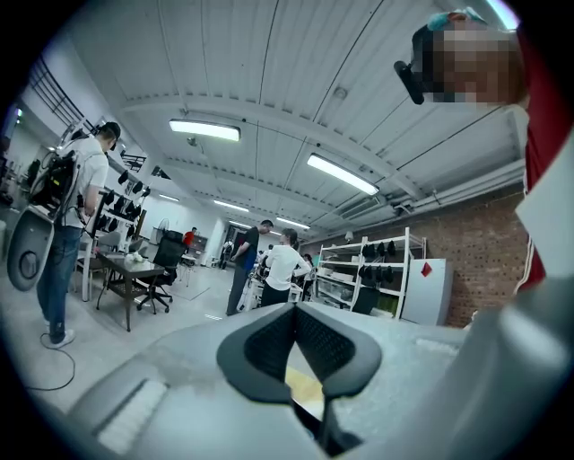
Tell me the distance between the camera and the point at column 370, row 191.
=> about 1.85 m
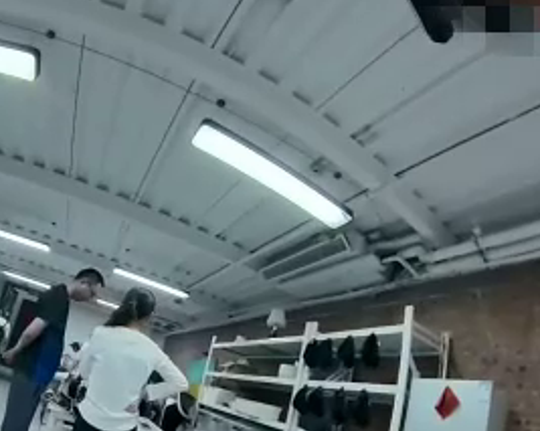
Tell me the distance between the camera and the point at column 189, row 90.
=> about 1.95 m
